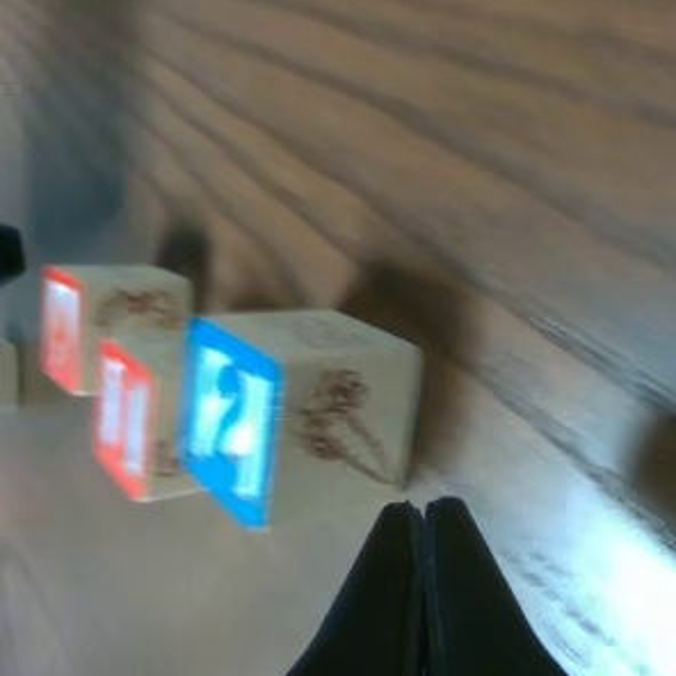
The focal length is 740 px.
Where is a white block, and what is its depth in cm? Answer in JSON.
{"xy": [300, 377], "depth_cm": 11.8}
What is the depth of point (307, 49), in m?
0.157
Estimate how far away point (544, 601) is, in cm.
11.2
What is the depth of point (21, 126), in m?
0.327
